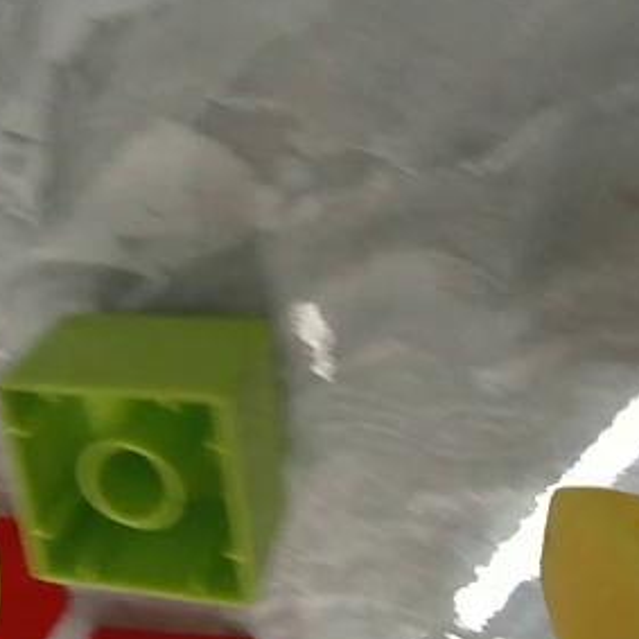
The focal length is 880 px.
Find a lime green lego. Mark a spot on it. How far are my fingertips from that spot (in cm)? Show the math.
Where the fingertips would meet: at (268, 538), depth ≈ 9.3 cm
Lime green lego: at (143, 418), depth ≈ 11.1 cm
Forward = object depth - fingertip depth = 11.1 - 9.3 = 1.8 cm
Right of the fingertips ≈ -1.6 cm
Down from the fingertips ≈ -0.8 cm
Straight-line distance = sqrt(forward^2 + right^2 + down^2) = sqrt(1.8^2 + (-1.6)^2 + (-0.8)^2) = 2.5 cm
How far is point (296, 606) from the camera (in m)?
0.140
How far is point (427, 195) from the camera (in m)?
0.111
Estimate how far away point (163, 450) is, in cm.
11.0
